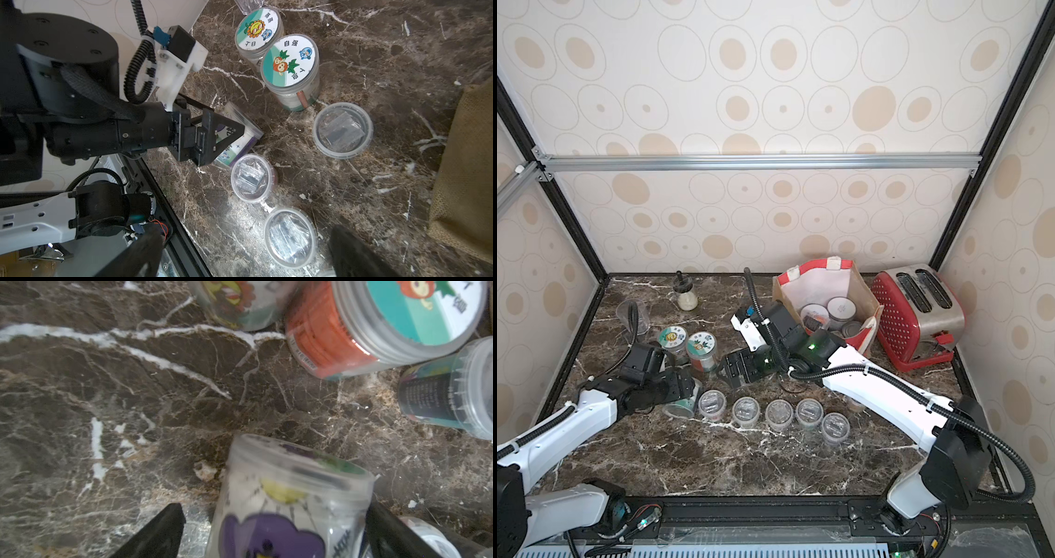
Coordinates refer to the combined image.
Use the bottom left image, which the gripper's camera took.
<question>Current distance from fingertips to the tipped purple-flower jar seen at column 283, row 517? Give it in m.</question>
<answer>0.026 m.</answer>
